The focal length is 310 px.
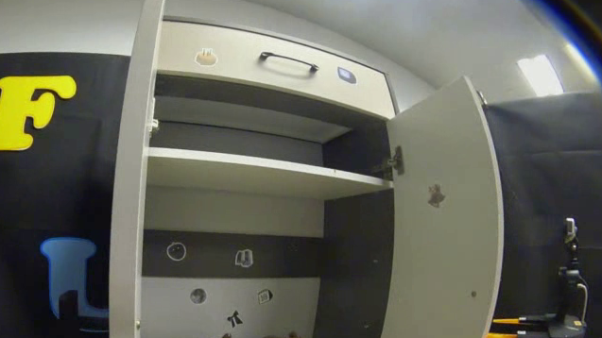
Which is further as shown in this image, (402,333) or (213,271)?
(213,271)

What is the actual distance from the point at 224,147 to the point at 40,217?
1.928 ft

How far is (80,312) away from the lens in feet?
1.959

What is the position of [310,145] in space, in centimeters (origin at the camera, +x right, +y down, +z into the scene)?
(3.1, -7.7, 90.3)

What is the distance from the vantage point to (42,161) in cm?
66.5

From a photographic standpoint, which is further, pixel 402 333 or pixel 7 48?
pixel 7 48

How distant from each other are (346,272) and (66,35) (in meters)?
1.364

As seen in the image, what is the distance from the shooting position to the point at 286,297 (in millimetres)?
745

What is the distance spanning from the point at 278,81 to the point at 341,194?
355 mm

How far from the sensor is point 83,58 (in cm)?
84.6

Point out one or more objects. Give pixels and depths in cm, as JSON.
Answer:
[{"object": "shoe cabinet", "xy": [243, 171], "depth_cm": 55.6}]

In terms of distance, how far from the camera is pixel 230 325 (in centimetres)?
65.0

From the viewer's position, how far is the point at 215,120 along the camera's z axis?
73.6 cm

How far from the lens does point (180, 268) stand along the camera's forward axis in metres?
0.635

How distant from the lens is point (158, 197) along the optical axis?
66.5 cm

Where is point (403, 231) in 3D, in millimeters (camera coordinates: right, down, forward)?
(215, 127, 588)

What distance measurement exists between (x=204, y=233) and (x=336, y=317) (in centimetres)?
42.5
